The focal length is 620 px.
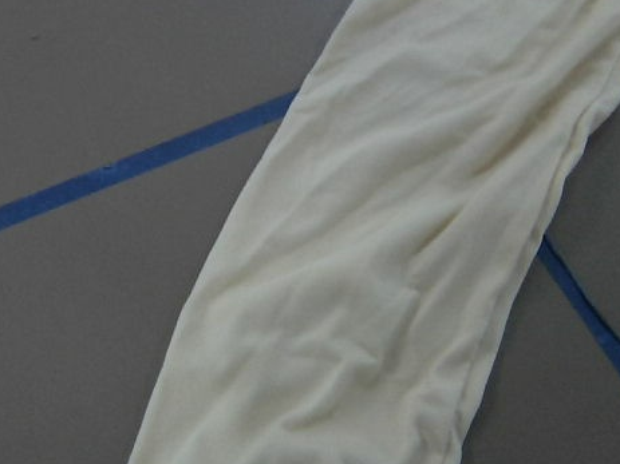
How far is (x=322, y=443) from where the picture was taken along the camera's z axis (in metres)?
0.198

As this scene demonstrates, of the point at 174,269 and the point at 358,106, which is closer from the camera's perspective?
the point at 174,269

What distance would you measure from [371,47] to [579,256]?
0.387ft

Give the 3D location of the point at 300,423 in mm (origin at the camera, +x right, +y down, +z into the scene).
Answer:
(-3, 61, 200)

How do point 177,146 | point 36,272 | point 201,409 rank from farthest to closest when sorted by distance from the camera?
1. point 177,146
2. point 36,272
3. point 201,409

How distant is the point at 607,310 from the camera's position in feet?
0.746

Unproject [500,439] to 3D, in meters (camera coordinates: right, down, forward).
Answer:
(0.062, 0.068, 0.208)

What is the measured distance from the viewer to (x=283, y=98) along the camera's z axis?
0.851 ft

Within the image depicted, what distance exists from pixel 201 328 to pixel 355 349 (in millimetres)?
54

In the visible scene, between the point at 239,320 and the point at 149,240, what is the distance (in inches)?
1.87

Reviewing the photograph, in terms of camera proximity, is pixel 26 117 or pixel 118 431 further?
pixel 26 117

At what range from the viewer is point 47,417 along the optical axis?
0.672ft

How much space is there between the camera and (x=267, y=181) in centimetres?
24.0

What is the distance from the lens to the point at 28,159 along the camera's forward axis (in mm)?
243

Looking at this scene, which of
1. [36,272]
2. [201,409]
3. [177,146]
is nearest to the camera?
[201,409]

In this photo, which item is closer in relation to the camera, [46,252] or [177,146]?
[46,252]

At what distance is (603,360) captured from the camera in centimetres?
22.0

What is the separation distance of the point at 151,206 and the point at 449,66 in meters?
0.137

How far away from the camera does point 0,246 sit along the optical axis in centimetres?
22.8

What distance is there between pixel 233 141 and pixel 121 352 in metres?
0.093

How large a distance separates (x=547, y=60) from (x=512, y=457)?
0.527ft

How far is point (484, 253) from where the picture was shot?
0.744ft

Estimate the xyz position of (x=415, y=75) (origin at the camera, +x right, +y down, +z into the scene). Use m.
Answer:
(0.044, -0.066, 0.263)
